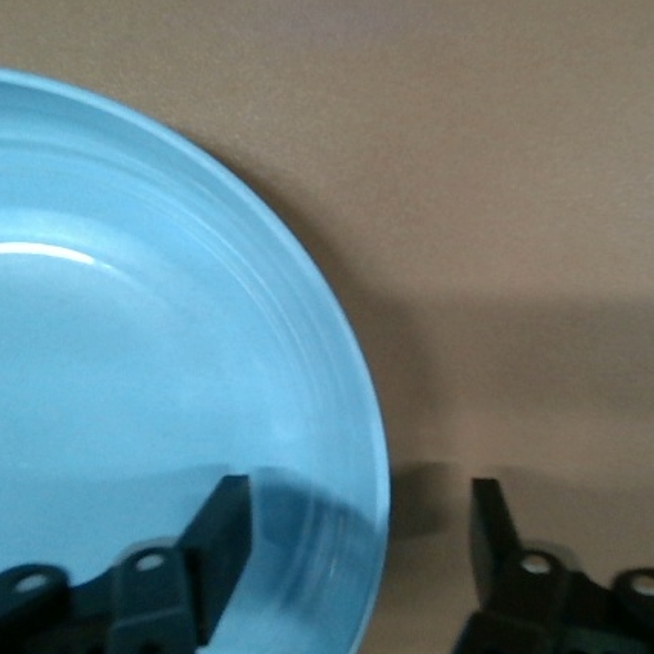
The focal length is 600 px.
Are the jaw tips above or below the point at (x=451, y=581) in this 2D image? above
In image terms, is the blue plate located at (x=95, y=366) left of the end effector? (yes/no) yes
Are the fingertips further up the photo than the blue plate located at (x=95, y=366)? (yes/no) no
